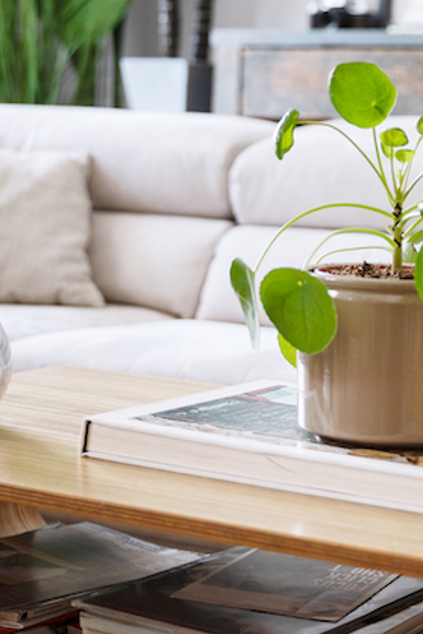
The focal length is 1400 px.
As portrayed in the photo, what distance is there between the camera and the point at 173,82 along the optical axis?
12.7 feet

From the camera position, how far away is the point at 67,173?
2.57m

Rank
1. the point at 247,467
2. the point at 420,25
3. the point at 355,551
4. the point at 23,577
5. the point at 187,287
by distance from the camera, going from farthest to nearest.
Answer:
1. the point at 420,25
2. the point at 187,287
3. the point at 23,577
4. the point at 247,467
5. the point at 355,551

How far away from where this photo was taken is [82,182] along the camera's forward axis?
8.49 feet

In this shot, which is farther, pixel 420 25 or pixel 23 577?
pixel 420 25

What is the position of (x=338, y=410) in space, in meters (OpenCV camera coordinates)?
(0.09, 0.07, 1.04)

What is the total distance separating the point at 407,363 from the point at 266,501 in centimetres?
15

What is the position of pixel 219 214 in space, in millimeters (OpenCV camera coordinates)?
(14, -190, 2589)

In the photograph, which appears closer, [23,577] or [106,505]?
[106,505]

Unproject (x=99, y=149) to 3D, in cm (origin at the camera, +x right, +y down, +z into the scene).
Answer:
(-22, -32, 267)

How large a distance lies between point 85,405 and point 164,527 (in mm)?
402

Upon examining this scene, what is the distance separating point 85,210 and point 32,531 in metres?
1.21

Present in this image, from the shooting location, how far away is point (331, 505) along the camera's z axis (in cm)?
98

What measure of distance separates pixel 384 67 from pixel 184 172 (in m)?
1.15

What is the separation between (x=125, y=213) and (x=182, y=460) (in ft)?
5.39

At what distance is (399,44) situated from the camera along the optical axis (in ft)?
11.8

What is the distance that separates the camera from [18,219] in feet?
8.17

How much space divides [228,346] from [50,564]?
83 centimetres

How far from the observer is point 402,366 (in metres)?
1.02

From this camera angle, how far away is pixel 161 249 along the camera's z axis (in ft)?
8.43

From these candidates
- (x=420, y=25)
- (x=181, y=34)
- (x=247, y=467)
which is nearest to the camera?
(x=247, y=467)

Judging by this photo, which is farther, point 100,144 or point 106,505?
point 100,144

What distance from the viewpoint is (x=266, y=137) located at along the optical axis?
2627mm
